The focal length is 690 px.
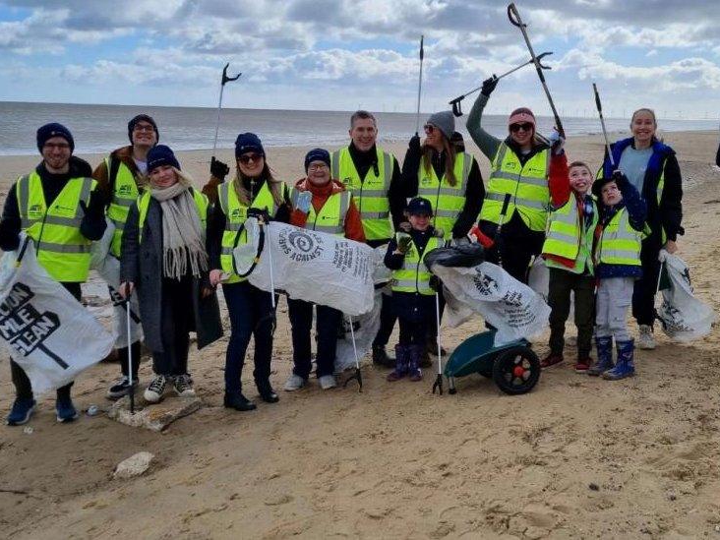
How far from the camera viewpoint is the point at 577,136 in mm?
60180

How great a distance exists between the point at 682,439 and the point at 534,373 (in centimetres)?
122

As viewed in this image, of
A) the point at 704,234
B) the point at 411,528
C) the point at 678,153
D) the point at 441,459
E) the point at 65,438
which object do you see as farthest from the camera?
the point at 678,153

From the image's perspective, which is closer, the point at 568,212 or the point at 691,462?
the point at 691,462

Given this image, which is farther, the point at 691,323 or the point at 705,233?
the point at 705,233

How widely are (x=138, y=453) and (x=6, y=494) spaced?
2.71 feet

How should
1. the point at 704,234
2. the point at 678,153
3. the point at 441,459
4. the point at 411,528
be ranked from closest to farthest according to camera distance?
the point at 411,528
the point at 441,459
the point at 704,234
the point at 678,153

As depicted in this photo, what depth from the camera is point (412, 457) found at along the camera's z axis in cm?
432

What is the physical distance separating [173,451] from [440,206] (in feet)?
9.30

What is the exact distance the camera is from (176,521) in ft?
12.9

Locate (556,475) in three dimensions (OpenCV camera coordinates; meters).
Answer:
(1.12, 1.17, 3.88)

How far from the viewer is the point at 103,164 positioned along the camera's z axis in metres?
5.83

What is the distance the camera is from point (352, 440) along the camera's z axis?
473 centimetres

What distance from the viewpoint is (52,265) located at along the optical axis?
535 centimetres

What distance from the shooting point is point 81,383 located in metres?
6.54

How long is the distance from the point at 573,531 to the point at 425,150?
3392 millimetres

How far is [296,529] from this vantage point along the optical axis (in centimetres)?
365

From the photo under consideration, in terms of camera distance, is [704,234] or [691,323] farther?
[704,234]

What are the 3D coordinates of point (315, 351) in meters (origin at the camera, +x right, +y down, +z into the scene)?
(-0.45, 0.83, 7.08)

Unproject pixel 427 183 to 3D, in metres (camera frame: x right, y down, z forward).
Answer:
(0.57, -0.73, 5.84)

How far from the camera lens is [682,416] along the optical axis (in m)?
4.59

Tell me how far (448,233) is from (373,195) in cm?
72

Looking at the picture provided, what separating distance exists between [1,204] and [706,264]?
49.0 ft
